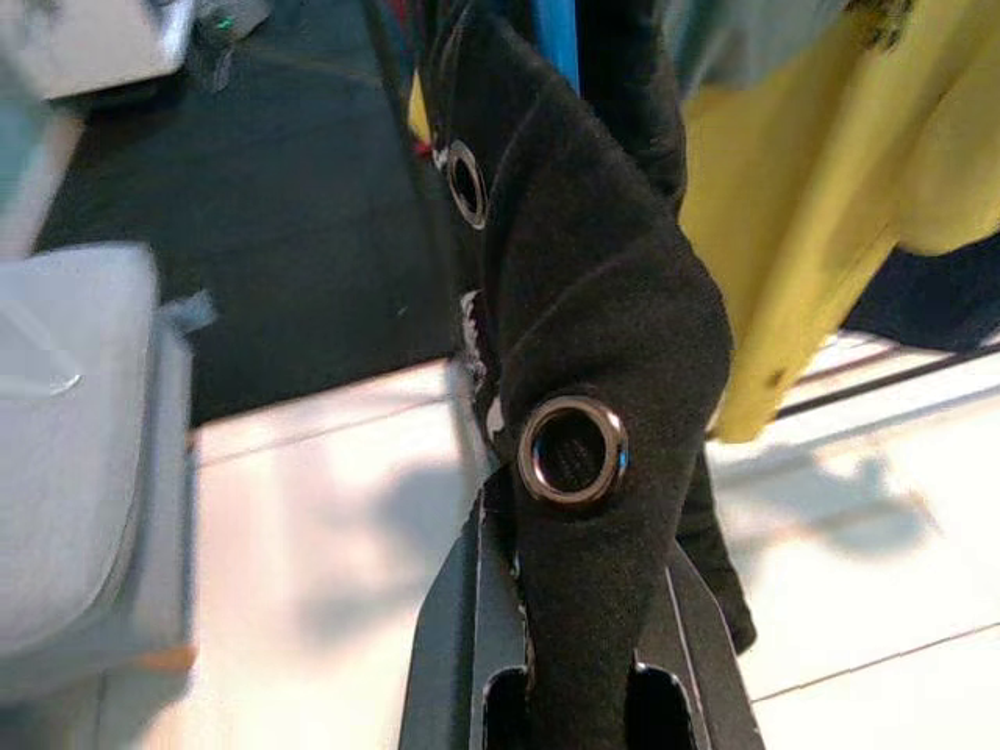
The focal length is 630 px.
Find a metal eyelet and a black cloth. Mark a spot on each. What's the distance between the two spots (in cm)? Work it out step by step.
Metal eyelet: pixel (533, 467), depth ≈ 7.0 cm
Black cloth: pixel (599, 305), depth ≈ 7.1 cm
Gap across the image ≈ 2.0 cm
Depth gap = 7.1 - 7.0 = 0.1 cm
Total distance = √(gap across the image² + depth gap²) = √(2.0² + 0.1²) = 2.0 cm
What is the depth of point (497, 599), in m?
0.073
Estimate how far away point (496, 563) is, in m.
0.078
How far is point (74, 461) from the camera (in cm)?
51.6
